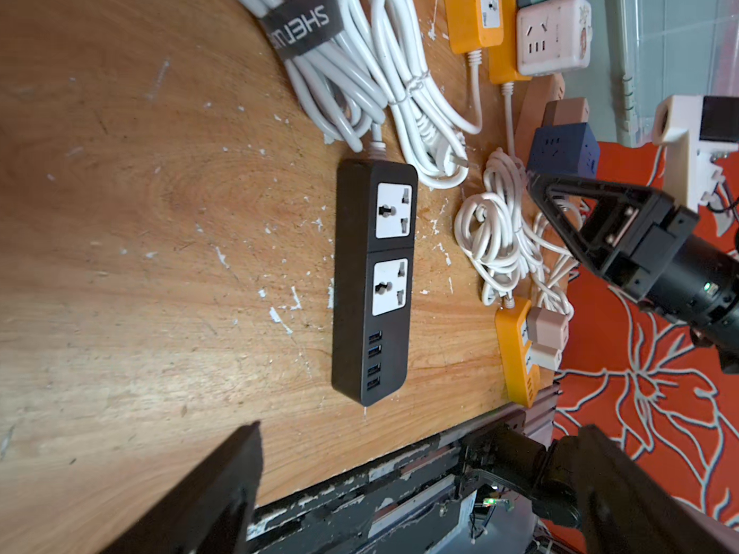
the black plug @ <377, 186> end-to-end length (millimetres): 155
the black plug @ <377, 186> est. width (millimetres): 55
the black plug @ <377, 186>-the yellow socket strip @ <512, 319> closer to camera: black plug
